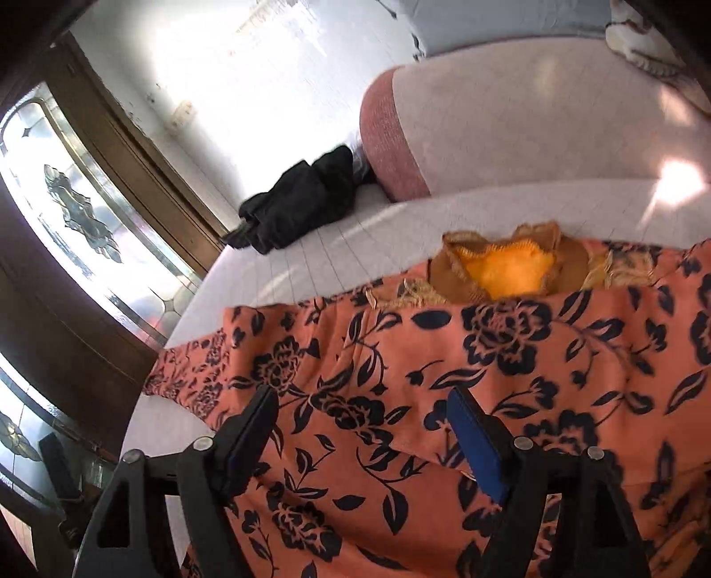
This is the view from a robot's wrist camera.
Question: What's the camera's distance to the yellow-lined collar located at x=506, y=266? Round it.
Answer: 20 centimeters

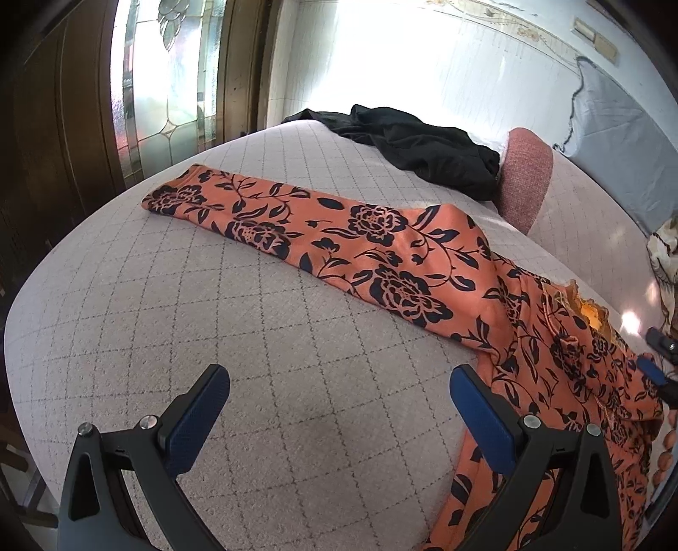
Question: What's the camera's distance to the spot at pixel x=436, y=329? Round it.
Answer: 20 centimeters

